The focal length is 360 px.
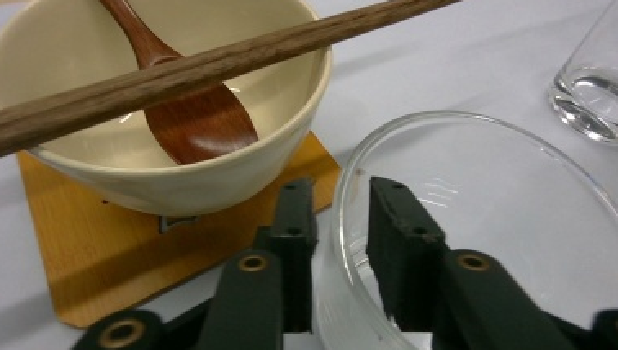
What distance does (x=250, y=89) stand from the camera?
19.0 centimetres

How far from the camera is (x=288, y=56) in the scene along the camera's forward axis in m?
0.13

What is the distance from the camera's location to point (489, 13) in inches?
11.73

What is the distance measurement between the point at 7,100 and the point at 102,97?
42mm

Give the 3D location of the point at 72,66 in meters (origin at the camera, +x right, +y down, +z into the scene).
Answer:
(-0.103, -0.047, 0.155)

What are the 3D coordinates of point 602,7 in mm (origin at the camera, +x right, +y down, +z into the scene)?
(266, -152, 321)

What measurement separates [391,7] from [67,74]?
14.1cm

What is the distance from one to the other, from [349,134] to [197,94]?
3.49 inches

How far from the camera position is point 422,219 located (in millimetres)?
81

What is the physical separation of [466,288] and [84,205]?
0.17 meters

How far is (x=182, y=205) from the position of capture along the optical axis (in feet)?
0.41

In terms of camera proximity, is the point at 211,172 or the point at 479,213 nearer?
the point at 211,172

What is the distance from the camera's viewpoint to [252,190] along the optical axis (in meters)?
0.14

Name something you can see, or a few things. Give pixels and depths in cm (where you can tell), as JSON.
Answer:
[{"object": "orange coaster", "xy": [113, 247], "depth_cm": 15.5}, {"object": "glass", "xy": [488, 223]}]

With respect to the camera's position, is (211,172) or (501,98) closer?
(211,172)

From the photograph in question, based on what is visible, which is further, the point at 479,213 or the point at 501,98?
the point at 501,98

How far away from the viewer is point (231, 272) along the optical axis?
6.7 centimetres

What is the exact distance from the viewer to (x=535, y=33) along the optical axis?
28.7cm
